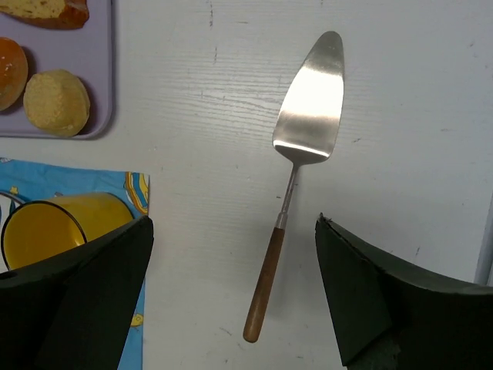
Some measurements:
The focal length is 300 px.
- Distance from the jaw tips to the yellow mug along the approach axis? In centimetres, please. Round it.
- 8 centimeters
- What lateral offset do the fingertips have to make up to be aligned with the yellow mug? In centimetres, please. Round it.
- 20 centimeters to the left
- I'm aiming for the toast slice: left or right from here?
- left
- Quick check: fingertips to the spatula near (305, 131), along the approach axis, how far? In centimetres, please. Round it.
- 14 centimeters
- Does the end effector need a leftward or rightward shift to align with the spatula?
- right
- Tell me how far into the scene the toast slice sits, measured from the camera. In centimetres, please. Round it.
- 29 centimeters
